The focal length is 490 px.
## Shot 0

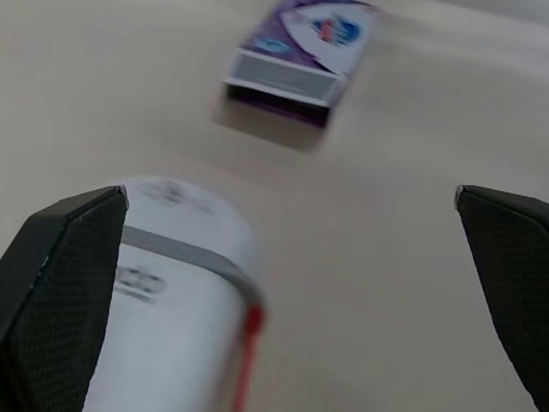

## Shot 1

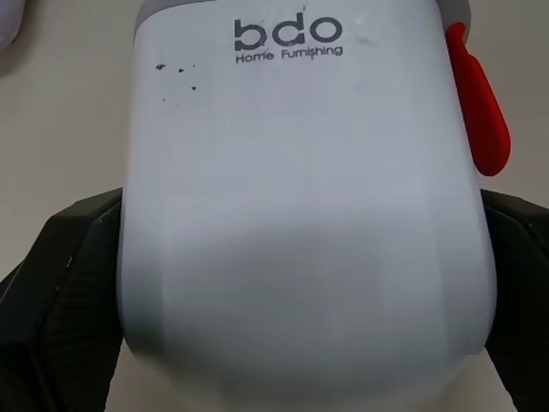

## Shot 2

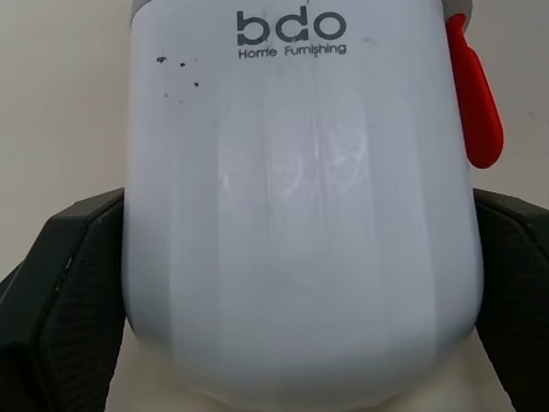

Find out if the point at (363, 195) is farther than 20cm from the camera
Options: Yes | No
No
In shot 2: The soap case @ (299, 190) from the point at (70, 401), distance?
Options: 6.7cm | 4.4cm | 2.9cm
4.4cm
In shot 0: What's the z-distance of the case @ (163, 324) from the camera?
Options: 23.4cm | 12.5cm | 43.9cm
12.5cm
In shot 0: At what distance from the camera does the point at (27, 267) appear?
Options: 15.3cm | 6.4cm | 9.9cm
6.4cm
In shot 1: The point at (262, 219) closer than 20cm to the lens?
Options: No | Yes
Yes
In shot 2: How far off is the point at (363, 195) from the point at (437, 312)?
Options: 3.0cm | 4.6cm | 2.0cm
2.0cm
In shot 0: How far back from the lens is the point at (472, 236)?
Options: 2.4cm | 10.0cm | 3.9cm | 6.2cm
10.0cm
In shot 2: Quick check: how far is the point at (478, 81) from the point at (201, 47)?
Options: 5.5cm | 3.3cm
5.5cm
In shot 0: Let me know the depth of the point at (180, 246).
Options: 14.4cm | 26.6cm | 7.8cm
14.4cm
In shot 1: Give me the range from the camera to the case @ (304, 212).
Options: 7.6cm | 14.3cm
7.6cm
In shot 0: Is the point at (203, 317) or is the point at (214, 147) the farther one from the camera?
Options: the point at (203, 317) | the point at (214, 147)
the point at (214, 147)
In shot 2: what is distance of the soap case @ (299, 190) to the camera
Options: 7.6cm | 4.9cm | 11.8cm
7.6cm
